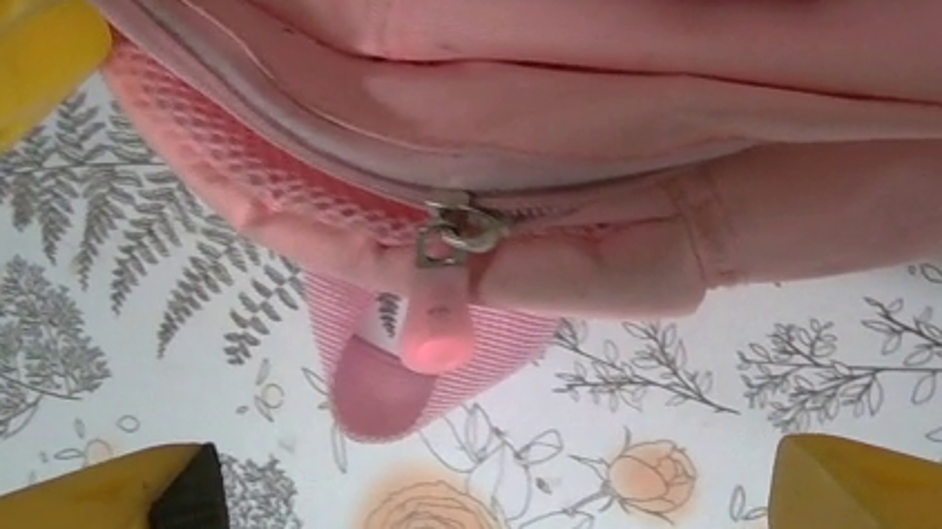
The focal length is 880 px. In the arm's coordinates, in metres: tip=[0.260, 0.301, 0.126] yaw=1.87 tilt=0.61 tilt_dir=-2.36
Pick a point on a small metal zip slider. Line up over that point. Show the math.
Small metal zip slider: pixel (456, 231)
Where the gripper would land: (639, 349)
Offset right in the picture ≈ -0.023 m
Offset up in the picture ≈ 0.027 m
Picture right, in the arm's axes = (cos(yaw), sin(yaw)) = (cos(1.87), sin(1.87)) = (-0.295, 0.956)
Picture up, in the arm's axes = (-sin(yaw), cos(yaw)) = (-0.956, -0.295)
Move = offset right * picture right + offset up * picture up = -0.023 * (-0.295, 0.956) + 0.027 * (-0.956, -0.295) = (-0.019, -0.030) m
Goal = tip + move = (0.260, 0.301) + (-0.019, -0.030) = (0.241, 0.271) m
Length of the move = sqrt((-0.019)^2 + (-0.030)^2) = 0.036 m
Lined up to begin with (within 0.02 m)? 0.036 >= 0.02, so no
